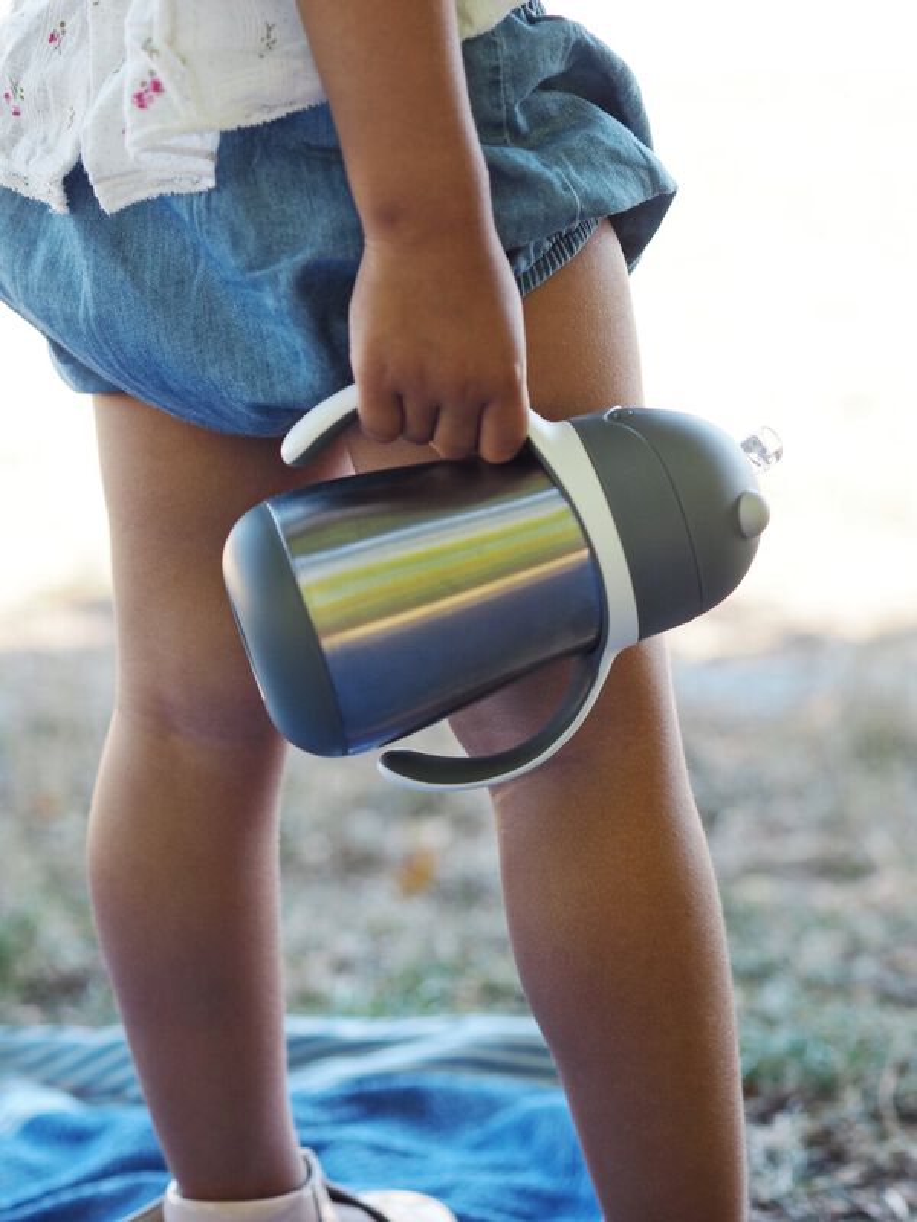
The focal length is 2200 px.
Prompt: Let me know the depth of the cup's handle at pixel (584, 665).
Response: 70.6 cm

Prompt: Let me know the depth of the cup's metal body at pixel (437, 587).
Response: 68.0 cm

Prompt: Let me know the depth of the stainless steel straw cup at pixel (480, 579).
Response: 68.3 cm

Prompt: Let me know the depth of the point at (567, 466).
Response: 68.9 cm

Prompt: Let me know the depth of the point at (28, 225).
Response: 77.2 cm

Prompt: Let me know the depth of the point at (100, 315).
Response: 73.5 cm

